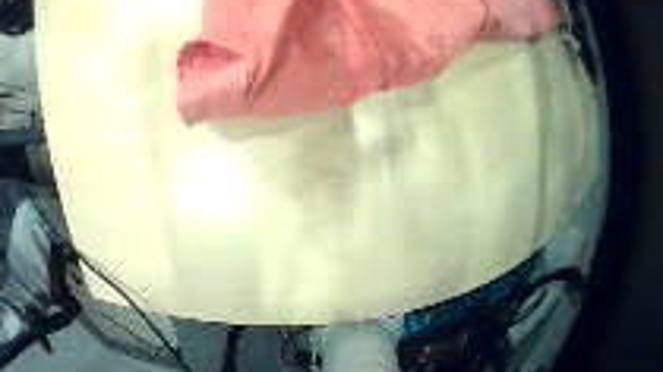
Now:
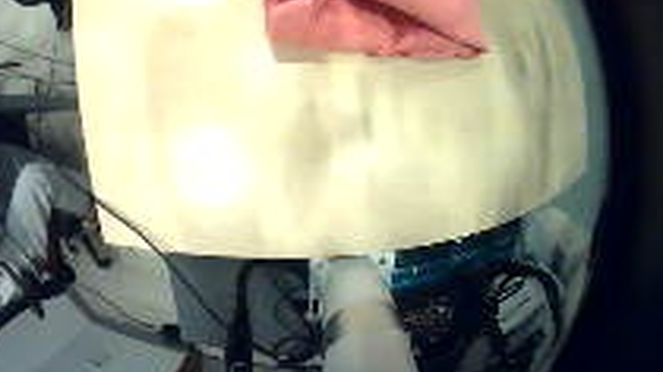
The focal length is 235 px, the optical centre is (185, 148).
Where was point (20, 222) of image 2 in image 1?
[21, 258]
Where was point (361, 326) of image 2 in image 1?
out of view
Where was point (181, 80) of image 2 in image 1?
[147, 130]
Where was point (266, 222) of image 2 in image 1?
[256, 289]
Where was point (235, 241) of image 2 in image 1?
[223, 306]
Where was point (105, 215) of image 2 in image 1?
[87, 271]
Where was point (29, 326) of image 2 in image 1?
[38, 358]
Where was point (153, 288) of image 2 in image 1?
hidden
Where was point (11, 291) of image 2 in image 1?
[16, 326]
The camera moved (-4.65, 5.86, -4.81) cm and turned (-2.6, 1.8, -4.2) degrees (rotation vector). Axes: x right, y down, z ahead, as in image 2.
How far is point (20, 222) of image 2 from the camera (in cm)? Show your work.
In image 1: (21, 258)
Lens distortion: too large to triangulate
Depth ~ 81.4 cm
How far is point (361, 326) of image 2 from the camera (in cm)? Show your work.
In image 1: out of view, so can't triangulate
Depth ~ 16.1 cm
